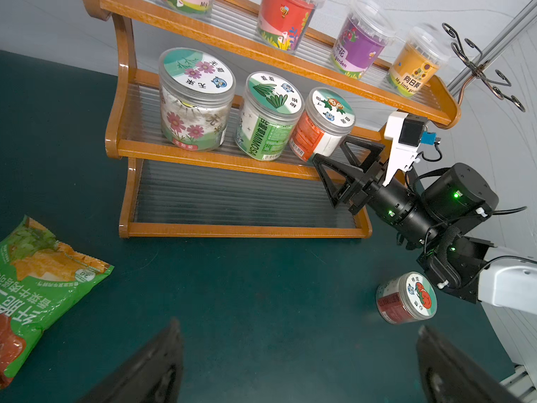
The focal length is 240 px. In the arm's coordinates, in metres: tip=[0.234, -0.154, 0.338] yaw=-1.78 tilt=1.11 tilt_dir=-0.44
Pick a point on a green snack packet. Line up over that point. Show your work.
Green snack packet: at (26, 282)
Going straight down, the gripper lands at: (208, 363)
Offset right in the image ≈ -0.222 m
Offset up in the image ≈ 0.072 m
Image right, in the arm's axes = (cos(yaw), sin(yaw)) = (cos(-1.78), sin(-1.78)) = (-0.208, -0.978)
Image up, in the arm's axes = (-sin(yaw), cos(yaw)) = (0.978, -0.208)
Move = offset right · image right + offset up · image up = -0.222 · (-0.208, -0.978) + 0.072 · (0.978, -0.208) = (0.117, 0.202) m
New position = tip + move = (0.234, -0.154) + (0.117, 0.202) = (0.351, 0.048) m
Distance to move = √(0.117² + 0.202²) = 0.233 m
Already lined up (within 0.02 m)? 0.233 ≥ 0.02, so no
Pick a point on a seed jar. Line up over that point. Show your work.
Seed jar: at (198, 84)
Going straight down, the gripper lands at: (208, 363)
Offset right in the image ≈ -0.085 m
Offset up in the image ≈ 0.238 m
Image right, in the arm's axes = (cos(yaw), sin(yaw)) = (cos(-1.78), sin(-1.78)) = (-0.208, -0.978)
Image up, in the arm's axes = (-sin(yaw), cos(yaw)) = (0.978, -0.208)
Move = offset right · image right + offset up · image up = -0.085 · (-0.208, -0.978) + 0.238 · (0.978, -0.208) = (0.250, 0.034) m
New position = tip + move = (0.234, -0.154) + (0.250, 0.034) = (0.484, -0.120) m
Distance to move = √(0.250² + 0.034²) = 0.252 m
Already lined up (within 0.02 m)? 0.252 ≥ 0.02, so no
